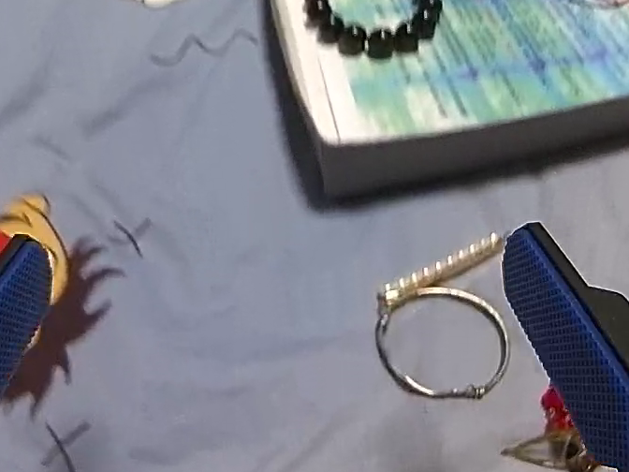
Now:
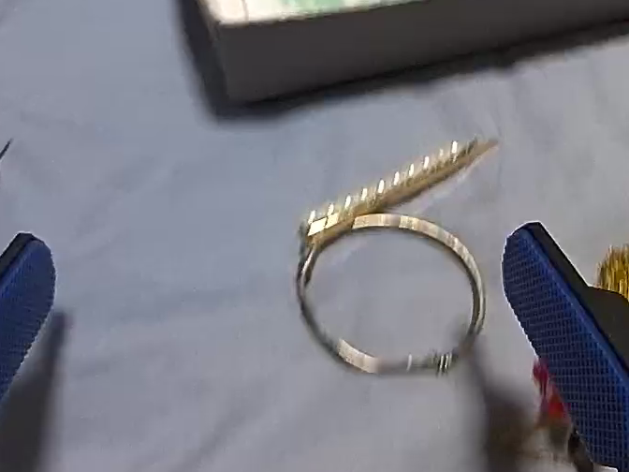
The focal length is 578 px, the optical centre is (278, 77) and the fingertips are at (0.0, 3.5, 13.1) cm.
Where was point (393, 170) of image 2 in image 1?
[447, 254]
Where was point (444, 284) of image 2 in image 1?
[481, 338]
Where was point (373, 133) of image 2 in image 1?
[432, 225]
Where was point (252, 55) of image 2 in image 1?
[345, 165]
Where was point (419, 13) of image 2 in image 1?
[473, 134]
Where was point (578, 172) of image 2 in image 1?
[586, 260]
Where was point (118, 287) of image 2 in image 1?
[247, 335]
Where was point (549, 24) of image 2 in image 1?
[575, 137]
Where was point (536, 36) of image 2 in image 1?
[564, 146]
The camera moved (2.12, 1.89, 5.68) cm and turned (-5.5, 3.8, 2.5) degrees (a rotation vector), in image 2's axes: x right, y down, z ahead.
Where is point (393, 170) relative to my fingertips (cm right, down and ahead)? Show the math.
In image 1: (447, 254)
Lens distortion: too large to triangulate
Depth by eye ≈ 16.7 cm
Right of the camera = (x - centre x) * depth / focal length = (393 - 278) * 16.7 / 578 = 3.3 cm
Down from the camera = (y - centre y) * depth / focal length = (170 - 77) * 16.7 / 578 = 2.7 cm
Offset = (right, down, depth) - fingertips = (3.3, 2.7, 16.7) - (0.0, 3.5, 13.1) = (3.3, -0.8, 3.6) cm
Is that point where the fingertips would close? no
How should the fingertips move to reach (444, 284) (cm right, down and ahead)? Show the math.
In image 1: (481, 338)
Lens distortion: too large to triangulate
Depth by eye ≈ 14.1 cm
Right of the camera ≈ 4.4 cm
Down from the camera ≈ 5.4 cm
Offset = (right, down, depth) - fingertips = (4.4, 5.4, 14.1) - (0.0, 3.5, 13.1) = (4.4, 1.9, 1.0) cm
Is that point where the fingertips would close? no
